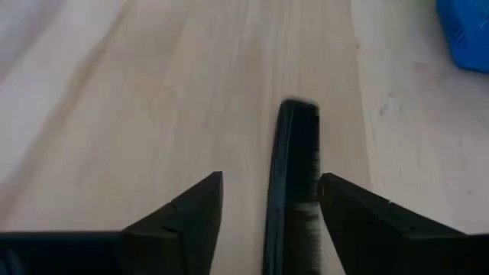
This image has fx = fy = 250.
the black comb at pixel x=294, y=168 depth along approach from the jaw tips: 3.4 centimeters
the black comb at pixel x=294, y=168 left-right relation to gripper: right
